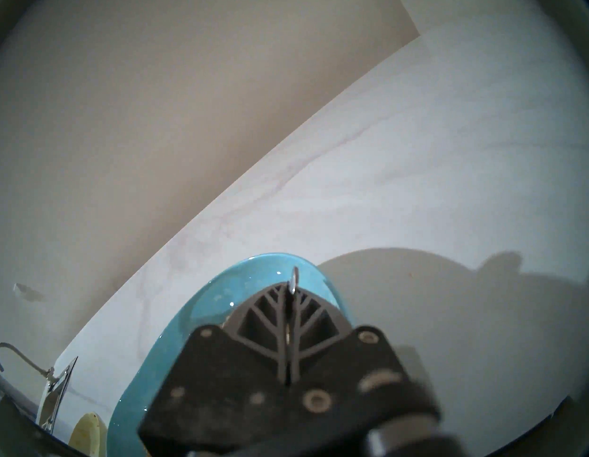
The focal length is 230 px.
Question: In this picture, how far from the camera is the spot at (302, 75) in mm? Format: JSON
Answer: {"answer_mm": 730}

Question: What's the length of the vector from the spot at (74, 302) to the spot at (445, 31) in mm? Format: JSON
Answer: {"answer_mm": 1818}

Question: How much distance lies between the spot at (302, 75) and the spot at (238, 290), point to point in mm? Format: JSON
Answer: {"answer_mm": 784}

